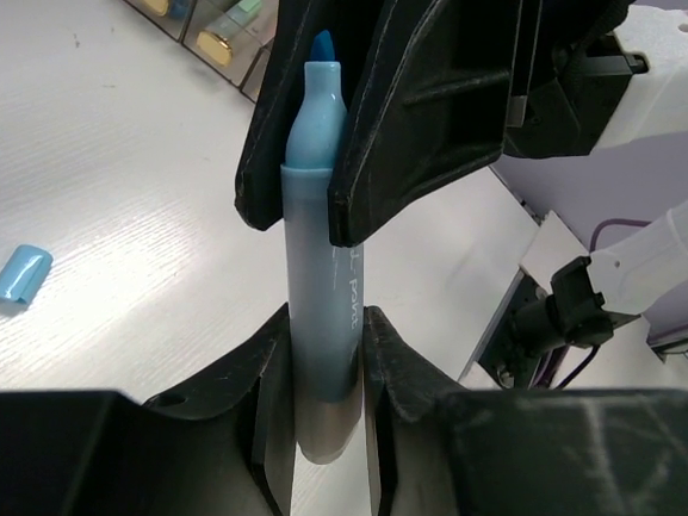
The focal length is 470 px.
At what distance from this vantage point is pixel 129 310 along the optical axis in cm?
35.2

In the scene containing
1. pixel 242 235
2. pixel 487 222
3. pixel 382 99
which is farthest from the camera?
pixel 487 222

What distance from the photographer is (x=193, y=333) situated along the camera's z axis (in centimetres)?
37.1

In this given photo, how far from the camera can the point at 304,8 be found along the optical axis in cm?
10.4

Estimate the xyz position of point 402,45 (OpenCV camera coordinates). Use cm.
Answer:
(1.2, -4.3, 9.4)

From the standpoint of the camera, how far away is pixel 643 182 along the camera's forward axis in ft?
2.308

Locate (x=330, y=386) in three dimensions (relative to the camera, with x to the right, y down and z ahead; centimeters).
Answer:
(-0.3, 3.3, 12.1)

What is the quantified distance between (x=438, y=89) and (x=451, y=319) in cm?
45.6

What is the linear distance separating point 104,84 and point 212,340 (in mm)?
259

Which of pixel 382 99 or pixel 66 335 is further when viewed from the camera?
pixel 66 335

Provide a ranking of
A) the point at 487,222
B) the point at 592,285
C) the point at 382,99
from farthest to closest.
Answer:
the point at 487,222, the point at 592,285, the point at 382,99

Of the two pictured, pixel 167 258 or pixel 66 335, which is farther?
pixel 167 258

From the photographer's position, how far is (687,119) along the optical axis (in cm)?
25.6

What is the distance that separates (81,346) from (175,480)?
31.7 cm

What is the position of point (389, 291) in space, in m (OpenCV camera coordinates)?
(0.050, 0.036, 0.509)

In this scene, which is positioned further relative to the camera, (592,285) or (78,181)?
(592,285)

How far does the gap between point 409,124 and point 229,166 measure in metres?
0.390

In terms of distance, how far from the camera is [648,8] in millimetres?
246

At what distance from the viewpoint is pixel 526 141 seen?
238 millimetres

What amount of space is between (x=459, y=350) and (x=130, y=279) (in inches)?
13.85

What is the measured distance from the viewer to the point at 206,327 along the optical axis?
1.244ft

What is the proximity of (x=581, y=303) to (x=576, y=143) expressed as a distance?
292mm

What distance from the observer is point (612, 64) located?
224 mm
